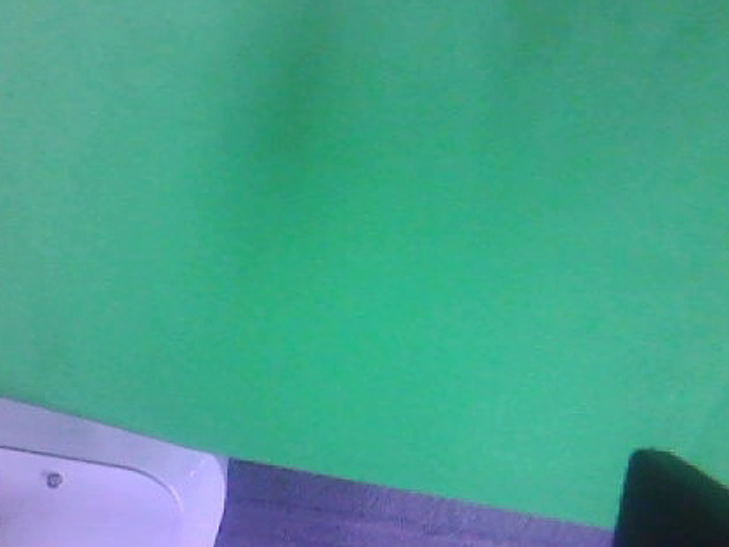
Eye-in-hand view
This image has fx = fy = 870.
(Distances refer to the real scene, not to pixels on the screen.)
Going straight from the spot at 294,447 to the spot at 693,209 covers 14.5 cm.
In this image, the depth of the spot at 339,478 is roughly 29.9 cm.
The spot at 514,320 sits 27.7 cm from the camera.
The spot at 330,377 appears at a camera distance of 28.0 cm.
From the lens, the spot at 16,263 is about 25.3 cm away.
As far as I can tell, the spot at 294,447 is 29.0 cm from the camera.
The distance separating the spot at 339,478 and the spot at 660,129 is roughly 15.2 cm.
